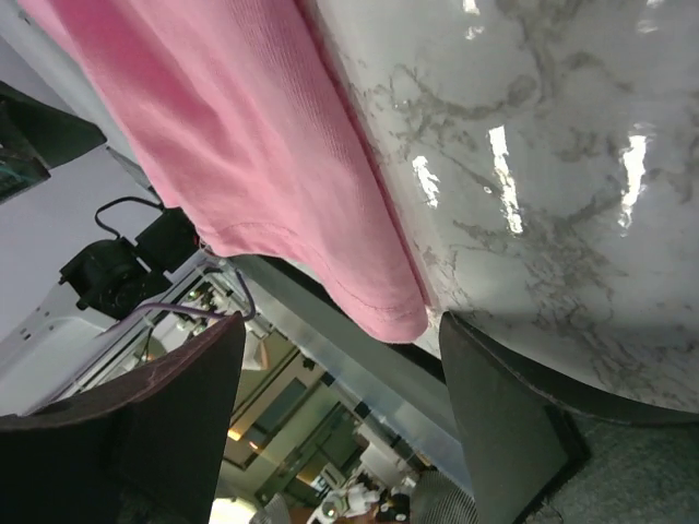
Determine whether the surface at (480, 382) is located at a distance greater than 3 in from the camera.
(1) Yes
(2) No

(1) Yes

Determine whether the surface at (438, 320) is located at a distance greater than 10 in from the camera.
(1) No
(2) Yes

(1) No

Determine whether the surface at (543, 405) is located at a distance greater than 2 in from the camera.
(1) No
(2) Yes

(2) Yes

